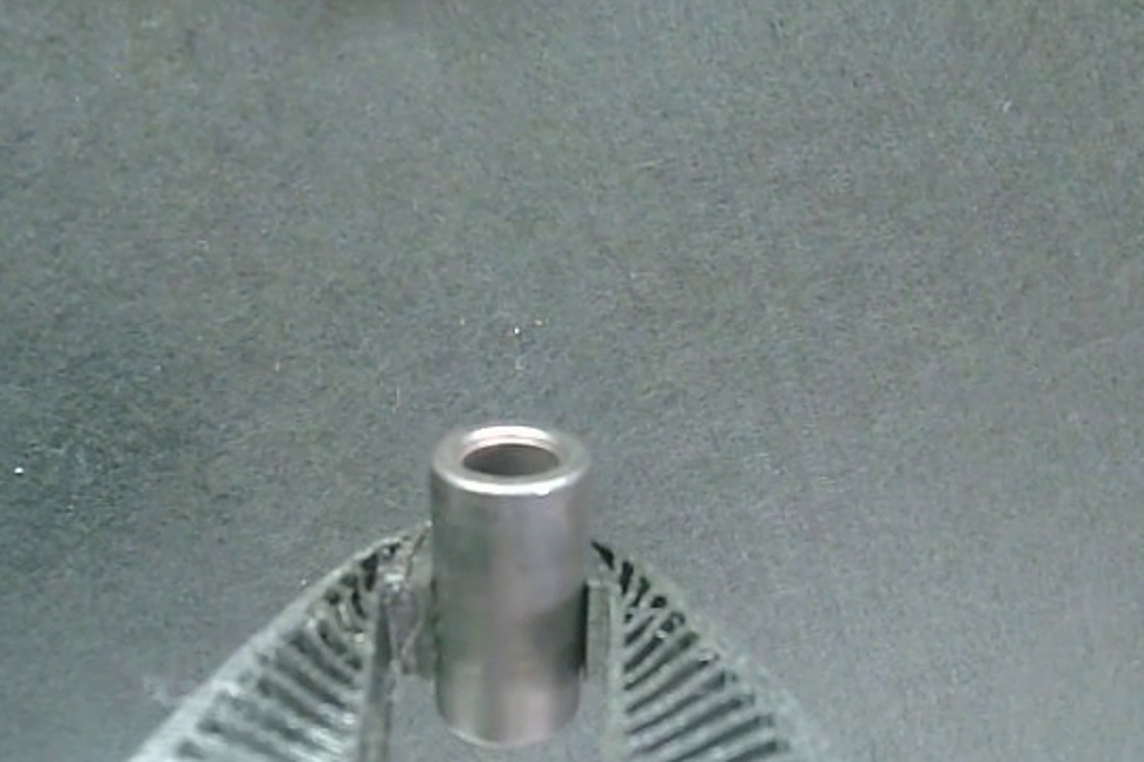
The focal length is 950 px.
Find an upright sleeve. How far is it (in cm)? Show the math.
Position in the image: (513, 530)
Endpoints: (510, 425), (510, 744)
Size in pixels = 744 − 425 = 319 px
Real size ≈ 4.1 cm
Depth = focal length × real size / size in pixels = 950 × 4.1 / 319 = 12.2 cm
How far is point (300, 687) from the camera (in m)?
0.098
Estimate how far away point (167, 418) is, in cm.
21.0
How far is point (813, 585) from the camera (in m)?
0.237
